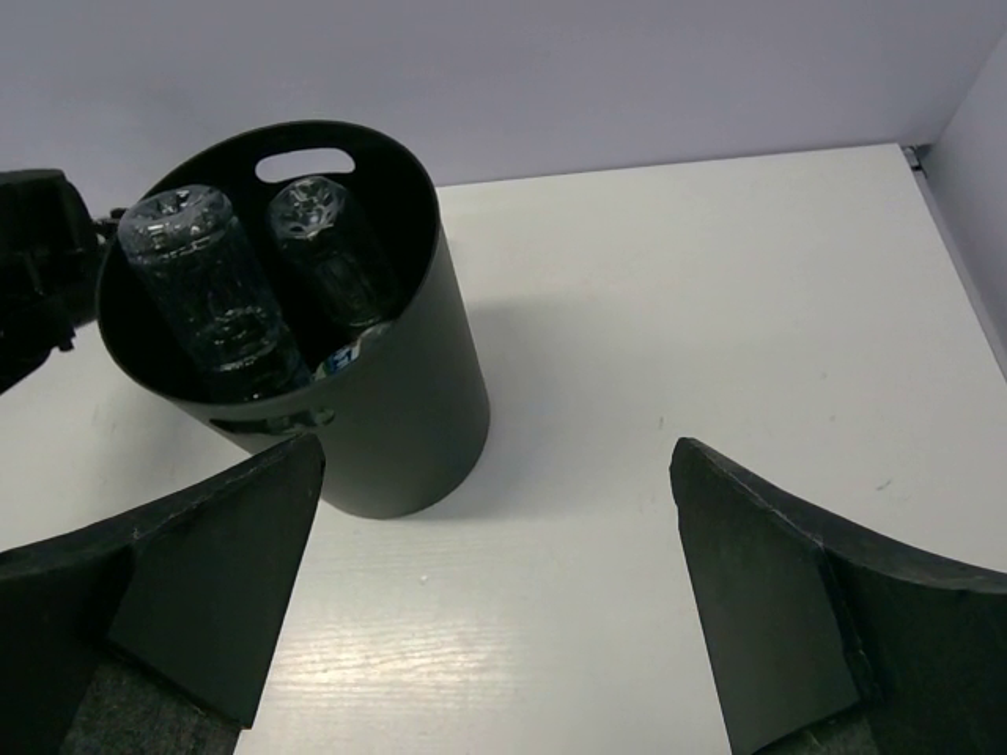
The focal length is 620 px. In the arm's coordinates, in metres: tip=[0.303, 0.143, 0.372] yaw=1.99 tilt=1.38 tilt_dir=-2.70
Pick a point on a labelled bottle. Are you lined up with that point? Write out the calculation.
Labelled bottle: at (183, 239)
Where the gripper would land if lowered vertically: (581, 627)
Gap right in the picture ≈ -0.194 m
Gap up in the picture ≈ 0.171 m
Picture right, in the arm's axes = (cos(yaw), sin(yaw)) = (cos(1.99), sin(1.99)) = (-0.407, 0.913)
Picture up, in the arm's axes = (-sin(yaw), cos(yaw)) = (-0.913, -0.407)
Move = gap right × picture right + gap up × picture up = -0.194 × (-0.407, 0.913) + 0.171 × (-0.913, -0.407) = (-0.077, -0.247) m
Target = tip + move = (0.303, 0.143) + (-0.077, -0.247) = (0.226, -0.104) m
Distance to move = √((-0.077)² + (-0.247)²) = 0.259 m
Lined up (within 0.02 m)? 0.259 ≥ 0.02, so no
